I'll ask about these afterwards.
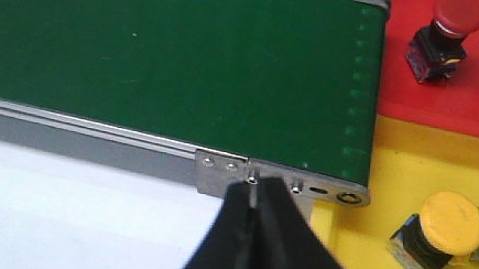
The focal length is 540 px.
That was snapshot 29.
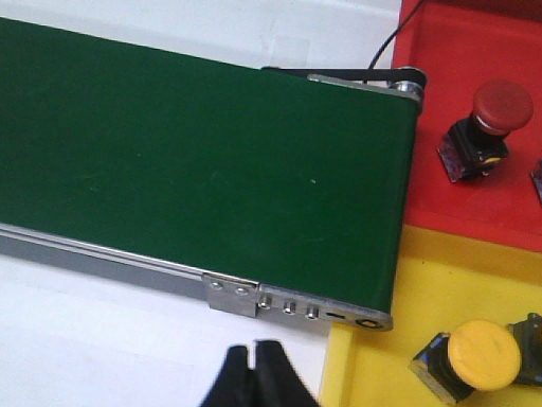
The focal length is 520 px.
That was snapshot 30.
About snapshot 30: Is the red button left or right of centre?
right

